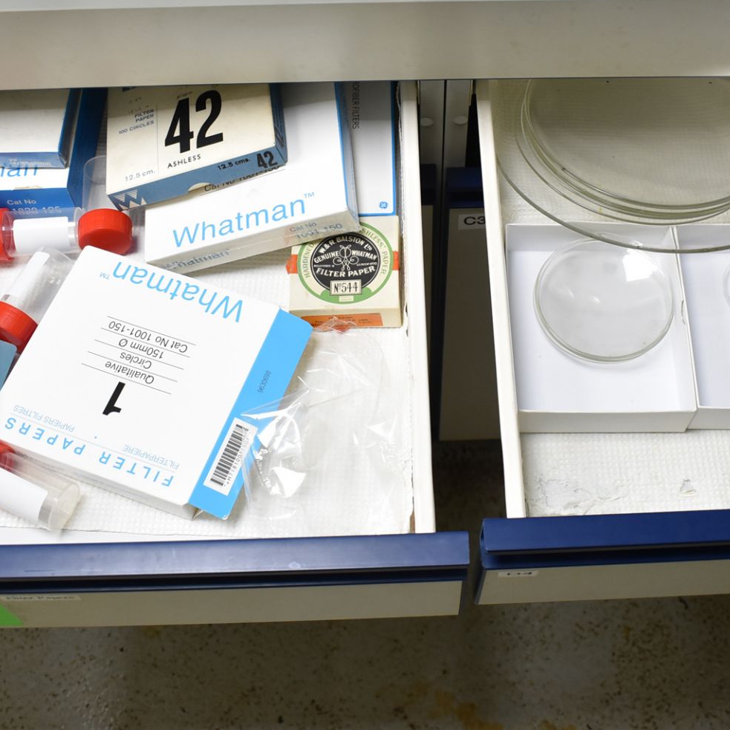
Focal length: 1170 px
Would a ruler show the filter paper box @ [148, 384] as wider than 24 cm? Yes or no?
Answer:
no
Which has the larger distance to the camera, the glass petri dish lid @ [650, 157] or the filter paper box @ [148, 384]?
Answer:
glass petri dish lid
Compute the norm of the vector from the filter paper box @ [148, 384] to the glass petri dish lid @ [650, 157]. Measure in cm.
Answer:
37.9
